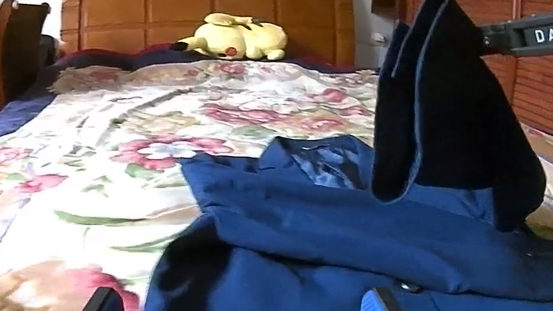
1. I'm curious how long the yellow plush toy at (228, 36) is. Give it in metres. Digits only.
0.38
2. Which object, the yellow plush toy at (228, 36) or the floral bedspread at (71, 204), has more distance to the camera?
yellow plush toy
3. The wooden headboard at (124, 8) — depth, in metres? Digits only.
1.64
